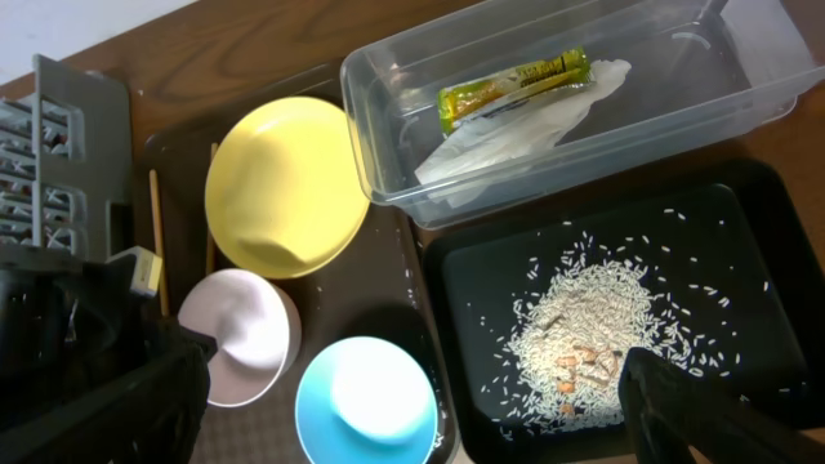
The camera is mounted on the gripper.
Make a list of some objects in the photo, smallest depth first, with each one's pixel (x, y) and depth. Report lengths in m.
black tray: [727, 240], 0.329 m
white rice pile: [571, 346], 0.343 m
blue bowl: [324, 437], 0.353 m
clear plastic container: [704, 72], 0.355 m
white plastic bag: [538, 125], 0.356 m
yellow snack wrapper: [456, 102], 0.379 m
brown tray: [375, 288], 0.393 m
gray plastic basket: [66, 146], 0.429 m
yellow plate: [284, 196], 0.434 m

